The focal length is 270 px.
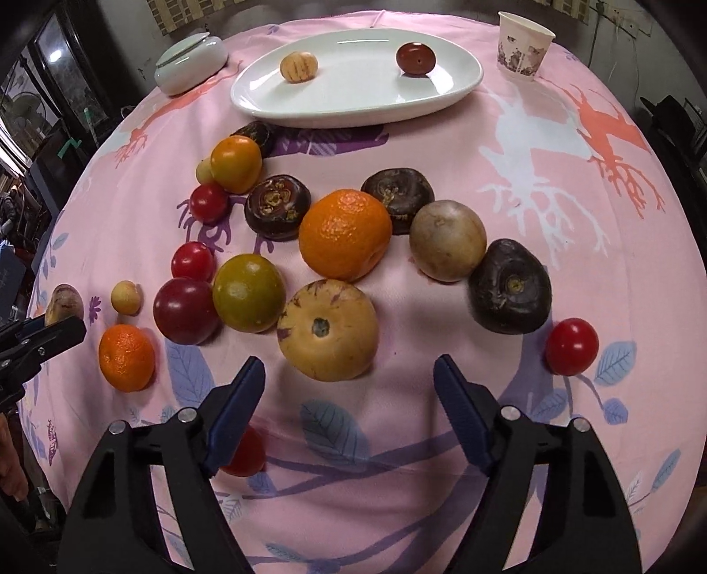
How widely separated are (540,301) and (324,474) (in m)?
0.139

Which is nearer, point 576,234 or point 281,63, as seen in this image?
point 576,234

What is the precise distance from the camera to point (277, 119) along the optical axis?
0.170m

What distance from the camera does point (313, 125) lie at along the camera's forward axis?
175mm

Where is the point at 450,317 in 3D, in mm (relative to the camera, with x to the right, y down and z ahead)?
(52, 15, 136)

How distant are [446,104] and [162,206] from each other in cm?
26.1

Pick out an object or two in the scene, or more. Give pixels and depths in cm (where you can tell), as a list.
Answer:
- desk [552,273]
- red cherry tomato [570,346]: 9.9 cm
- white oval plate [353,105]
- small striped fruit [298,66]: 21.3 cm
- paper cup [523,44]
- lidded pale bowl [190,66]

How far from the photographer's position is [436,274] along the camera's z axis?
0.132m

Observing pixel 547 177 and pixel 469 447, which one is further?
pixel 547 177

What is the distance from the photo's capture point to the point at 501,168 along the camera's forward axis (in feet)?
0.542

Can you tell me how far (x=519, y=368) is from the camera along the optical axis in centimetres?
12.0

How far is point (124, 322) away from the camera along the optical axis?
0.532ft

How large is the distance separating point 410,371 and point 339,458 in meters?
0.057

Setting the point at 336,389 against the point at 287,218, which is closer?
the point at 336,389

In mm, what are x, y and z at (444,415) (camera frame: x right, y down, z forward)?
(47, 63, 119)

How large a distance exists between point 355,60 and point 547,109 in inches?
9.04

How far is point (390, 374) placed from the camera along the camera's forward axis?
0.427 feet

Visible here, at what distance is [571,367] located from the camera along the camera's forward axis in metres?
0.100
